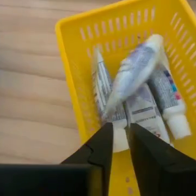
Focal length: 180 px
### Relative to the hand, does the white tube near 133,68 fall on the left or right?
Looks like right.

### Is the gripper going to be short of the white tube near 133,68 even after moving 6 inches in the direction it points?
nope

